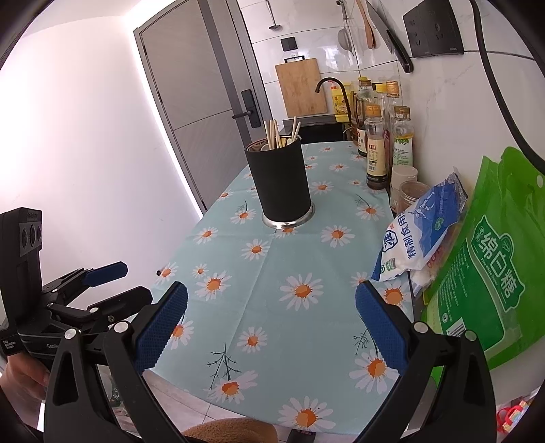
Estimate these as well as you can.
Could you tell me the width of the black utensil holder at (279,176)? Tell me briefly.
Maybe 10 centimetres.
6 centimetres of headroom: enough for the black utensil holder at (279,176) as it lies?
no
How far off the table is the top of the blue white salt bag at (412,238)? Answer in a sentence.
It reaches 13 centimetres.
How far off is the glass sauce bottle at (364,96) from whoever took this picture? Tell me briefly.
Estimated at 51 centimetres.
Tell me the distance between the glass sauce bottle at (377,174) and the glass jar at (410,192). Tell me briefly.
roughly 16 centimetres
